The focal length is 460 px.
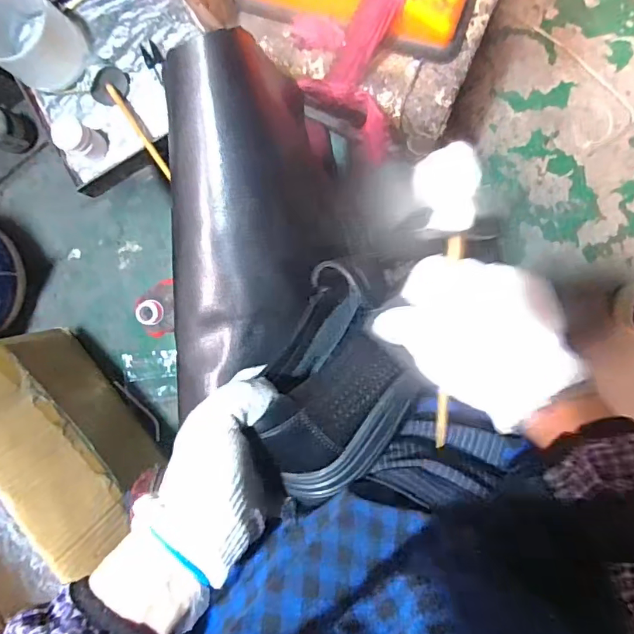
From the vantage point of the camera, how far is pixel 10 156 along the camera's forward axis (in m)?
0.818

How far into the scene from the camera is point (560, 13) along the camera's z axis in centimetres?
75.2

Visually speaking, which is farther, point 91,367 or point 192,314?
point 91,367

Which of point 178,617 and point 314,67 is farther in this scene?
point 314,67

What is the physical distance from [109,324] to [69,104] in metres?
0.402

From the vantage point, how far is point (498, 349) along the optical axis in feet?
0.962

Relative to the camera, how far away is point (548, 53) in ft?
2.470

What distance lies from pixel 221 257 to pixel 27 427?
395mm

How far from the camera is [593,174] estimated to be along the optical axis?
764 millimetres

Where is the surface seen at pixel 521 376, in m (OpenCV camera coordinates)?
(0.122, 0.035, 0.284)

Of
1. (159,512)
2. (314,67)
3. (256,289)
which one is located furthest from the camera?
(314,67)

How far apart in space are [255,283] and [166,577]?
7.77 inches

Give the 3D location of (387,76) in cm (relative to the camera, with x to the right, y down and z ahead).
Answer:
(7.5, -25.8, 48.6)

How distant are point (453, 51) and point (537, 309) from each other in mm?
321

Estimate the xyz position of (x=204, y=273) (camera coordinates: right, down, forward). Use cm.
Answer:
(-8.9, -3.5, 36.4)

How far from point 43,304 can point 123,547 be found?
72.1 centimetres

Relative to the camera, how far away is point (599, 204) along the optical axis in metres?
0.771

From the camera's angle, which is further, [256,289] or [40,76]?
[40,76]

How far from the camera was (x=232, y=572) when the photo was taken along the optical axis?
12.10 inches

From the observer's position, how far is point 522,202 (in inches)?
30.42

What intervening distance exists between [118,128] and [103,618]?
49.8cm

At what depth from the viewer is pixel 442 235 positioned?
1.025 feet

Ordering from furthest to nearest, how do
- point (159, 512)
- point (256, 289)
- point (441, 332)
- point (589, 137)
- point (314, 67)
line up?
point (589, 137)
point (314, 67)
point (256, 289)
point (441, 332)
point (159, 512)
